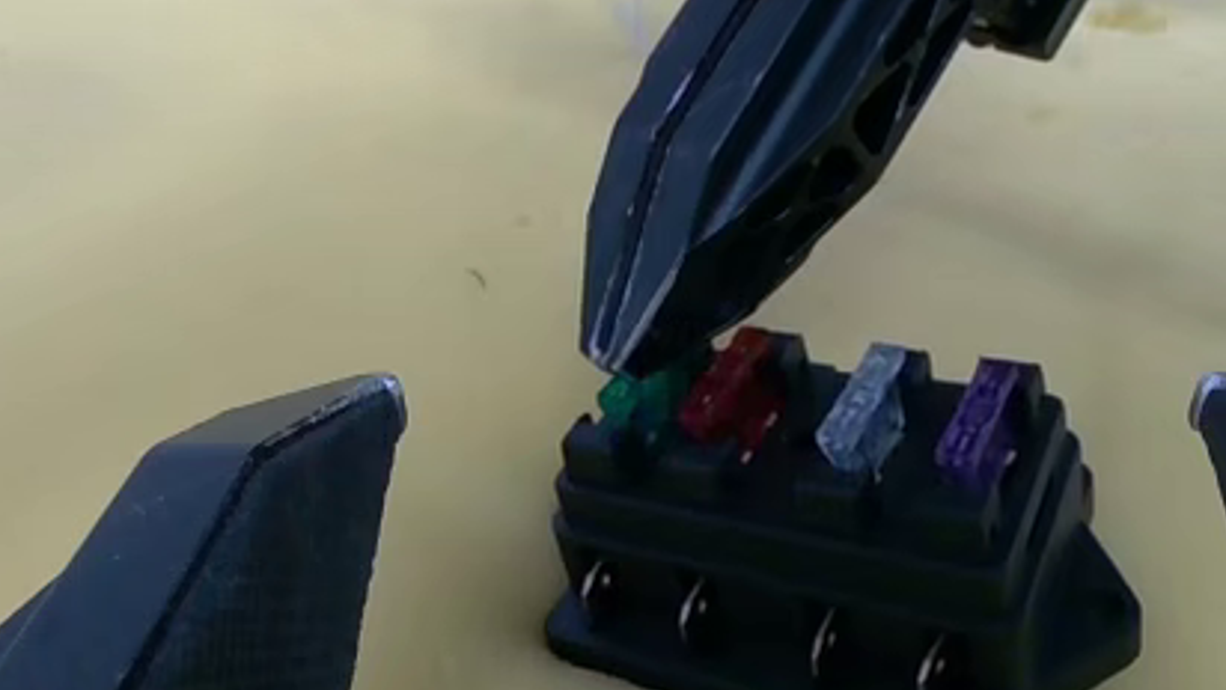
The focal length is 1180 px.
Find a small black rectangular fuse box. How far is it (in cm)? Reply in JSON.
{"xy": [906, 608], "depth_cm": 13.8}
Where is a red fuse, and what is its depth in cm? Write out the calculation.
Position in the image: (733, 405)
Opposite edges: (706, 445), (773, 350)
Span in the image = √((773 − 706)² + (445 − 350)²) = 116 px
Real span ≈ 1.5 cm
Depth = focal length × real span / span in the image = 1180 × 1.5 / 116 = 15.3 cm
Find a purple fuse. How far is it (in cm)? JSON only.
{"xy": [977, 444], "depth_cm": 13.8}
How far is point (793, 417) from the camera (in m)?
0.149
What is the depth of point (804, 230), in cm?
15.3
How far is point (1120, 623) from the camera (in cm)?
15.3
